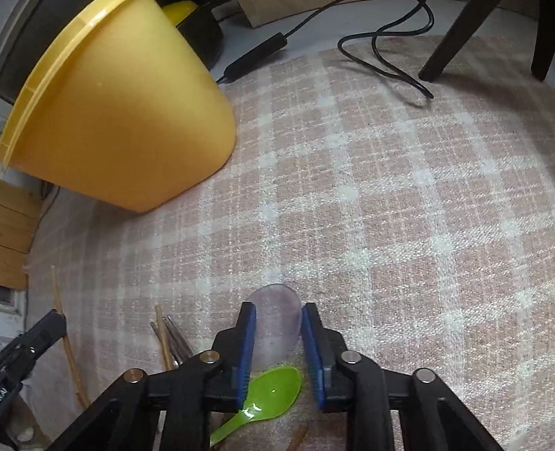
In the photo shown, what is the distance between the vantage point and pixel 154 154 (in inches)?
5.27

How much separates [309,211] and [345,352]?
81mm

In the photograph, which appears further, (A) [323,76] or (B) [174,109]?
(A) [323,76]

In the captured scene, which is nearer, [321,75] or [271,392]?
[271,392]

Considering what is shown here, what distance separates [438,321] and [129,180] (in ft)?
0.655

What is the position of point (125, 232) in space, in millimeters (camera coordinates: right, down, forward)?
(-139, 4, 200)

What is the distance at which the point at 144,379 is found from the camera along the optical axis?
0.060m

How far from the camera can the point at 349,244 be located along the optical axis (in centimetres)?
12.7

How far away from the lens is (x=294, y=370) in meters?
0.114

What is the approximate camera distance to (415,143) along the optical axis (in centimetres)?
12.9

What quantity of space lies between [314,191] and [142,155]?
4.11 inches

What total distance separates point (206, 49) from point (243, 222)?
8.73 inches

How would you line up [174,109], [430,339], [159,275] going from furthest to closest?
[159,275] > [174,109] > [430,339]

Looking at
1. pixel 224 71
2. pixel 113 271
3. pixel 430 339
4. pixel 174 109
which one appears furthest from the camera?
pixel 224 71

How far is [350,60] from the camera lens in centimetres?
17.1

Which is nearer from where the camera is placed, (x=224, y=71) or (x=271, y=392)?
(x=271, y=392)

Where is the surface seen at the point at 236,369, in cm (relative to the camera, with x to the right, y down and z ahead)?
(-1.3, 4.7, 7.2)

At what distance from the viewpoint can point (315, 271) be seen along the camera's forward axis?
0.128 m

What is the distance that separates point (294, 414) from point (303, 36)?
31.6cm

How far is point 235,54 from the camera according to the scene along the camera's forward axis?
242 millimetres

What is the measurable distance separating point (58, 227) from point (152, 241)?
0.289 metres

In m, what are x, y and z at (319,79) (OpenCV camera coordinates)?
(0.033, -0.117, 0.174)

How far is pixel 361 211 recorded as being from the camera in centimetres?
13.0
